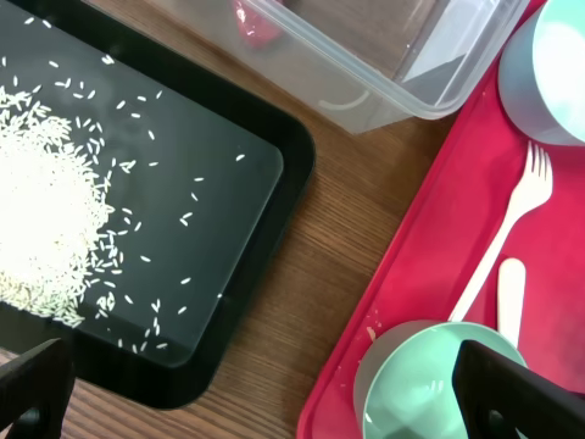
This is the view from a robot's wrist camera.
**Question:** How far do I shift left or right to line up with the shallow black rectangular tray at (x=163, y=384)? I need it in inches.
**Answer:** Left 2.5 in.

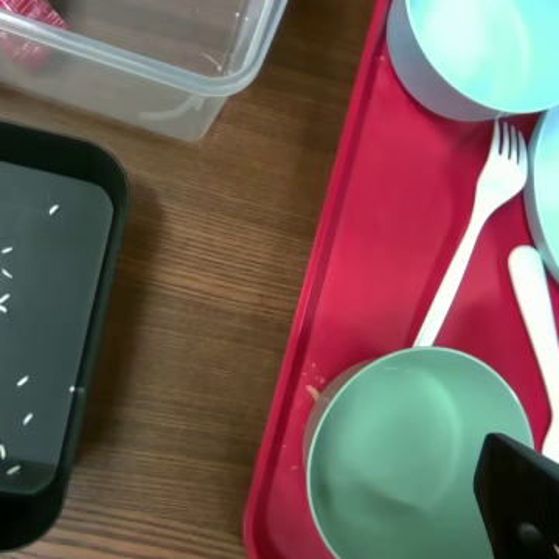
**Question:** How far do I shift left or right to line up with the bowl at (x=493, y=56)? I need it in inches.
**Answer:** Right 6.3 in.

